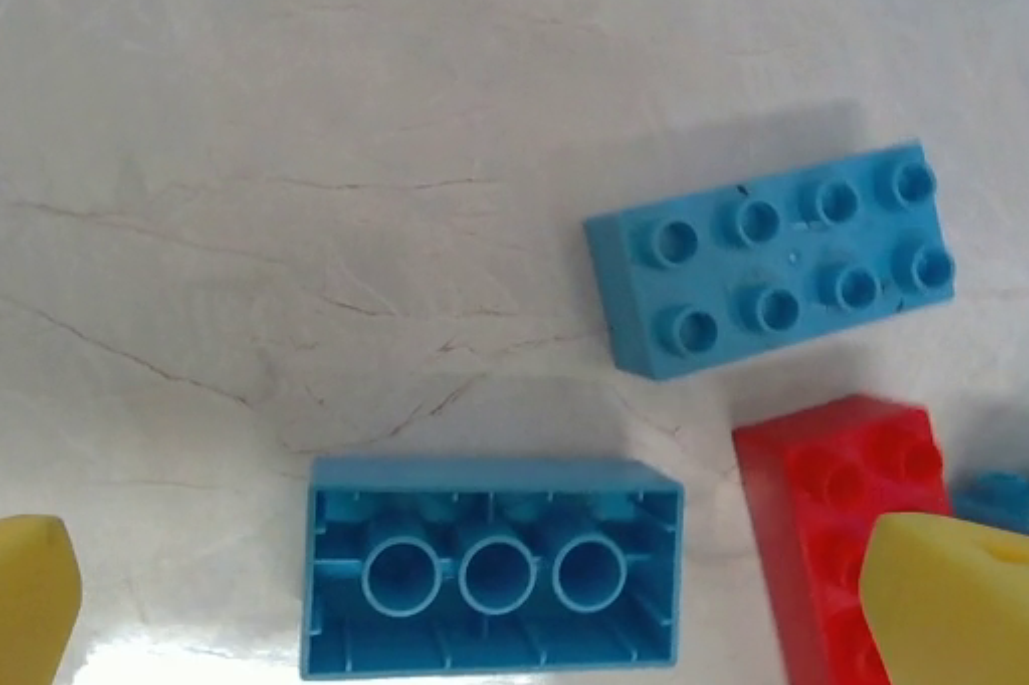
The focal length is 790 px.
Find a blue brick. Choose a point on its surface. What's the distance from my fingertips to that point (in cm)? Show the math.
Where the fingertips would meet: pixel (469, 558), depth ~ 9.3 cm
Blue brick: pixel (449, 567), depth ~ 13.7 cm
Forward = object depth - fingertip depth = 13.7 - 9.3 = 4.4 cm
Right of the fingertips ~ -0.3 cm
Down from the fingertips ~ 1.9 cm
Straight-line distance = sqrt(forward**2 + right**2 + down**2) = sqrt(4.4**2 + (-0.3)**2 + 1.9**2) = 4.8 cm
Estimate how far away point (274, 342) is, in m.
0.15
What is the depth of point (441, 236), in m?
0.15
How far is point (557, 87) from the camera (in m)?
0.16
